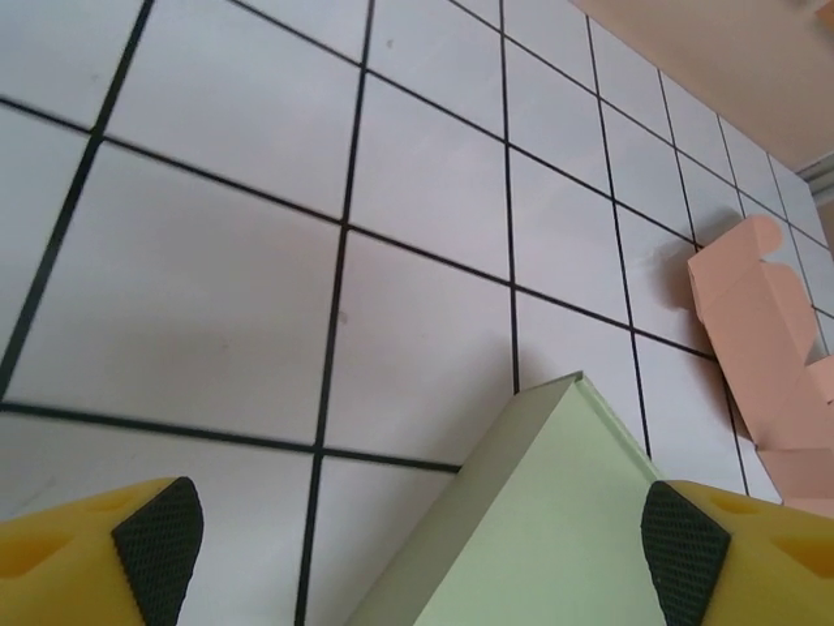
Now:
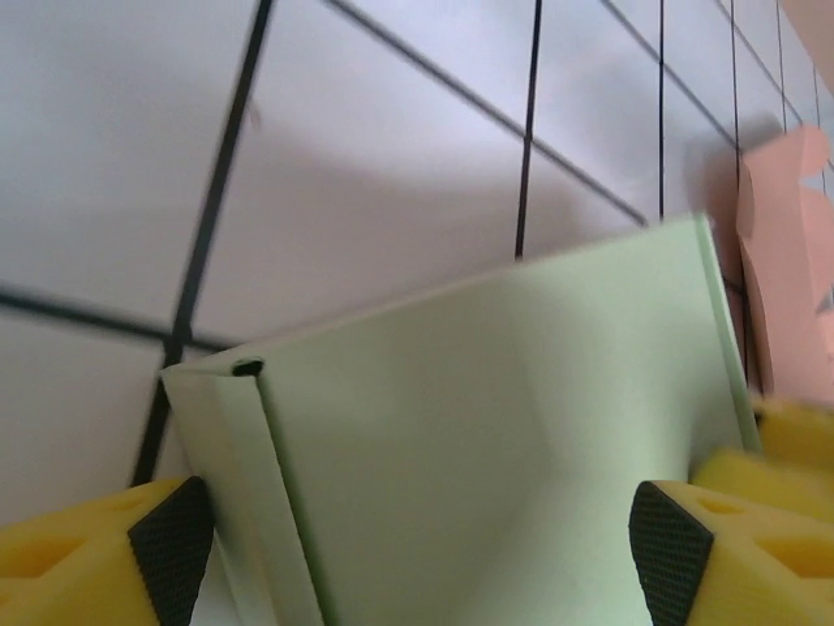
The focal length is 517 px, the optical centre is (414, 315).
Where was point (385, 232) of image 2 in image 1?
[424, 371]
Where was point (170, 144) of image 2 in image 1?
[304, 346]
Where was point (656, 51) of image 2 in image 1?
[606, 192]
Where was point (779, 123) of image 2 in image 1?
[737, 211]
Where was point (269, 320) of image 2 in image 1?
[364, 435]
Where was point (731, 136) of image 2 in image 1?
[688, 236]
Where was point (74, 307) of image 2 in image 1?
[270, 441]
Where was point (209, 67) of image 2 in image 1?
[317, 299]
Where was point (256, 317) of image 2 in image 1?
[357, 434]
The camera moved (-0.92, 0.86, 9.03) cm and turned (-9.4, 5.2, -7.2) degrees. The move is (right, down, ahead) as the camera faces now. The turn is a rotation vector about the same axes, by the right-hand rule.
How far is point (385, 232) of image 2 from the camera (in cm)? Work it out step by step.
Match in image 1: (424, 371)
Lens distortion: small
Corrected for the turn = (424, 371) rotated by (9.4, -5.2, 7.2) degrees = (375, 284)
Parallax in y = 284 - 232 = 52 px
Pixels from centre = 284 - 315 = -31 px
Depth = (focal length * move down - pixels from centre * move ahead) / parallax = (517 * 0.86 - (-31) * 9.03) / 52 = (444.62 - (-279.93)) / 52 = 724.55 / 52 = 13.9 cm
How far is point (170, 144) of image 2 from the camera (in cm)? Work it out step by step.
Match in image 1: (304, 346)
Lens distortion: small
Corrected for the turn = (304, 346) rotated by (9.4, -5.2, 7.2) degrees = (255, 243)
Parallax in y = 243 - 144 = 99 px
Pixels from centre = 243 - 315 = -72 px
Depth = (focal length * move down - pixels from centre * move ahead) / parallax = (517 * 0.86 - (-72) * 9.03) / 99 = (444.62 - (-650.16)) / 99 = 1094.78 / 99 = 11.1 cm
